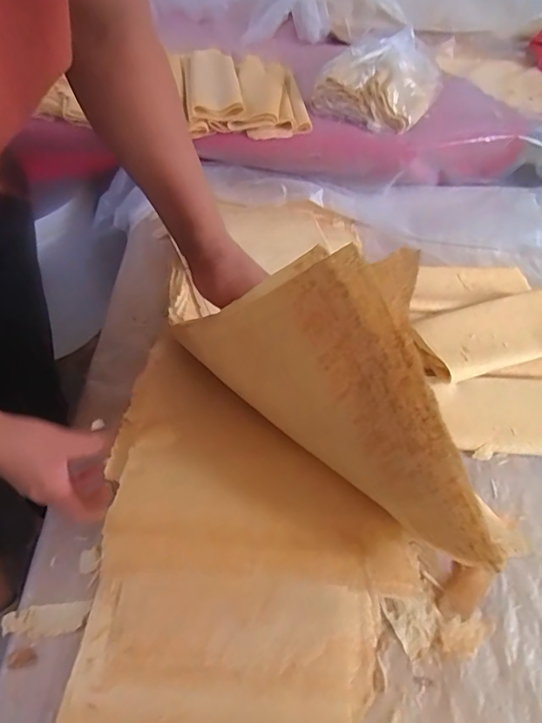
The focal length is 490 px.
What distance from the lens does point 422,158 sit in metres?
0.974

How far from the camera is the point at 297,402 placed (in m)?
0.429

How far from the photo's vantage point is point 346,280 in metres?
0.342

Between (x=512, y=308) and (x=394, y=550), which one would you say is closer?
(x=394, y=550)

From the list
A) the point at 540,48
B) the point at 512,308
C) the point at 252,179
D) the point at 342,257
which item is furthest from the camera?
the point at 540,48

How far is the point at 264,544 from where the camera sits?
1.367 feet

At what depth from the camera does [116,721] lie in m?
0.441

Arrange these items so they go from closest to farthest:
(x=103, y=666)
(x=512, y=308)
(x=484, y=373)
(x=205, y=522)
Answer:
(x=205, y=522)
(x=103, y=666)
(x=484, y=373)
(x=512, y=308)

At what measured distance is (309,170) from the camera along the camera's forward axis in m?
0.923

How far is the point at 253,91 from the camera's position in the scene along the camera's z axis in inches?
36.88

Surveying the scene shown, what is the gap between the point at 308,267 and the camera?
35.1 cm

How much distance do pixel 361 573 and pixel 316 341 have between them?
0.197 metres

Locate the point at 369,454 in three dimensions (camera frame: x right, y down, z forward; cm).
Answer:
(7.9, 7.4, 39.0)

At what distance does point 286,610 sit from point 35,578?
0.267m

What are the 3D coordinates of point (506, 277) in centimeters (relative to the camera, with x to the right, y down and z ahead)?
(40.9, -14.6, 84.7)

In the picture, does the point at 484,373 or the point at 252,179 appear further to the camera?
the point at 252,179

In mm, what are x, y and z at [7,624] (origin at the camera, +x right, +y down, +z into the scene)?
(-261, 260, 482)

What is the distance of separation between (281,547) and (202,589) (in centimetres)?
15.0

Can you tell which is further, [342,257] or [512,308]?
[512,308]

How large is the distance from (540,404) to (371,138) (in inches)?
23.28

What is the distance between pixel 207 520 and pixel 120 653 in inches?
7.05

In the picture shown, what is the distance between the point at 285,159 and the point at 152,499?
0.731 metres

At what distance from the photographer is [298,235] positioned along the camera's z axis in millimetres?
903
